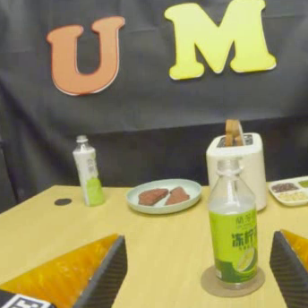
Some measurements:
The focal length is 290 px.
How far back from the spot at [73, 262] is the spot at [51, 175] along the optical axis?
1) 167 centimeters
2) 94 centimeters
2
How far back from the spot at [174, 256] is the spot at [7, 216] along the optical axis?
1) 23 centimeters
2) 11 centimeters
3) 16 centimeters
1
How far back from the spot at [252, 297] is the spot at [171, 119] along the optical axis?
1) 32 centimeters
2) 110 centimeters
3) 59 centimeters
3
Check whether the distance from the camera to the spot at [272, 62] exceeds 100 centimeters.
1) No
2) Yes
1
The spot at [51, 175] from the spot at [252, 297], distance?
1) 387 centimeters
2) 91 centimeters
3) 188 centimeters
2
